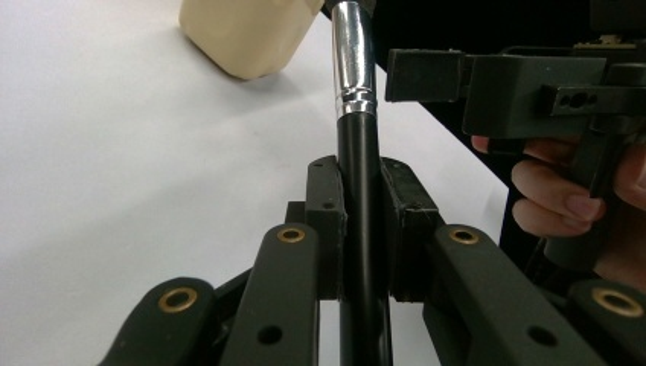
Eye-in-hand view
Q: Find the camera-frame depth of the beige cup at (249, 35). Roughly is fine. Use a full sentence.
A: The beige cup at (249, 35) appears at a camera distance of 25 centimeters.
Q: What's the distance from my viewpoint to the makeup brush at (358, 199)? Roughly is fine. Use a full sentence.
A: The makeup brush at (358, 199) appears at a camera distance of 9 centimeters.
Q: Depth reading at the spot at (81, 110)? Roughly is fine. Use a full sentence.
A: The spot at (81, 110) has a depth from the camera of 19 centimeters.
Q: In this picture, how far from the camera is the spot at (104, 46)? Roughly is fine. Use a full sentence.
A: From the viewpoint of this photo, the spot at (104, 46) is 22 centimeters away.
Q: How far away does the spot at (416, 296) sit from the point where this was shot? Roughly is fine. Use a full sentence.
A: The spot at (416, 296) has a depth from the camera of 8 centimeters.
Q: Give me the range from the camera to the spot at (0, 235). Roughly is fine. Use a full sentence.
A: Measured from the camera, the spot at (0, 235) is 13 centimeters away.
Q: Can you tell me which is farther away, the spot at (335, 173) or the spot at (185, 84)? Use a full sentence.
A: Of the spot at (335, 173) and the spot at (185, 84), the more distant from the viewpoint is the spot at (185, 84).
